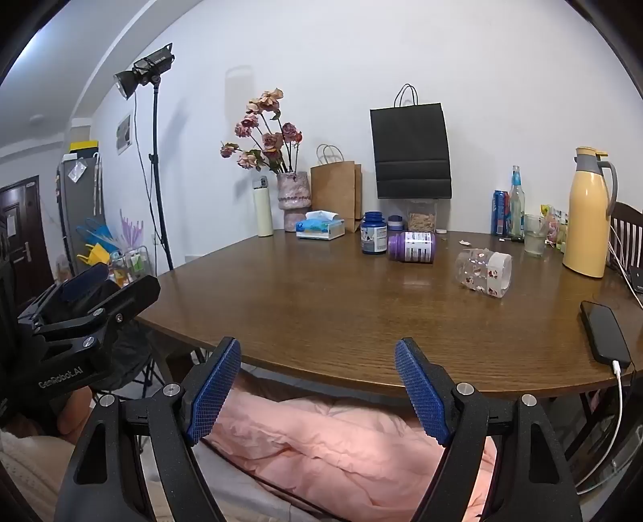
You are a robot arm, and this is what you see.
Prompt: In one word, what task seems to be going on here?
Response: Tidying

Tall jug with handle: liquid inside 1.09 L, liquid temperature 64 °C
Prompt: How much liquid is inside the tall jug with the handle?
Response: The jug holds 1.09 L of liquid.

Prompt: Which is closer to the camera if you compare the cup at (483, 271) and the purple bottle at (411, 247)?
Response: cup

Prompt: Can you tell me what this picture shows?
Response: Two black gripper arms with blue pads reach toward a brown wooden table holding bottles, a vase of flowers, paper bags, a jug and a phone, with a pink padded fabric below.

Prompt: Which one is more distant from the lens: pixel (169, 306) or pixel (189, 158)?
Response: pixel (189, 158)

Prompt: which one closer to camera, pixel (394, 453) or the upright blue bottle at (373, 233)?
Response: pixel (394, 453)

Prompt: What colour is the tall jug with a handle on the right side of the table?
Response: Pale yellow

